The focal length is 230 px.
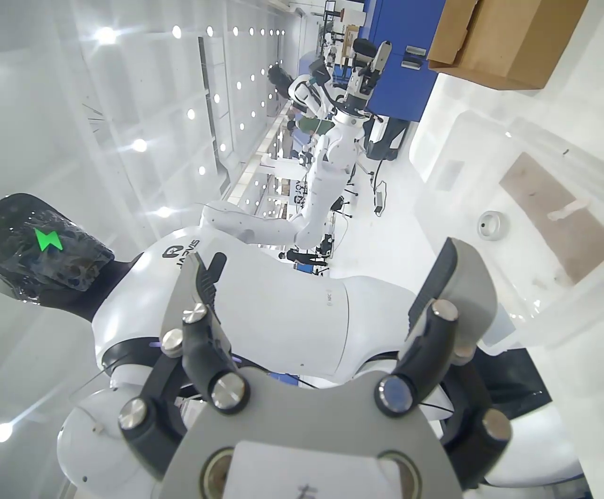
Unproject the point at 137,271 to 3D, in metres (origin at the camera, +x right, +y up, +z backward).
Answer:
(-0.312, -0.057, -0.384)

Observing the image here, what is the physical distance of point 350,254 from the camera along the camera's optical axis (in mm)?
3452

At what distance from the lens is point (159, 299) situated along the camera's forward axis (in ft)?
1.123

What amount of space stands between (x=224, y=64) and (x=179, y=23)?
129.0cm

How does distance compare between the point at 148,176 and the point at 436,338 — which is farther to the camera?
the point at 148,176

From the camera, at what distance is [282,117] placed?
6183mm

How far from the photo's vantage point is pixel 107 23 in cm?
247.5

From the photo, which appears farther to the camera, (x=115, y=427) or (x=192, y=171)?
(x=192, y=171)

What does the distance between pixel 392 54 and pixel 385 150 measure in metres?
1.117

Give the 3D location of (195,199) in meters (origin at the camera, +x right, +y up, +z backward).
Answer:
(-2.485, 0.851, -4.717)

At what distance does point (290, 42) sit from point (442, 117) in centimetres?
747.5

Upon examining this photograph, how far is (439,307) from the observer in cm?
7.6

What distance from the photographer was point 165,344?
0.250 ft

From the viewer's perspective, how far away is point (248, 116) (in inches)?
232.21

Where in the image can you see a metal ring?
(490, 225)

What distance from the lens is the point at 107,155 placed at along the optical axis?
2.896m

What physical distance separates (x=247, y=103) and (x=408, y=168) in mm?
5339
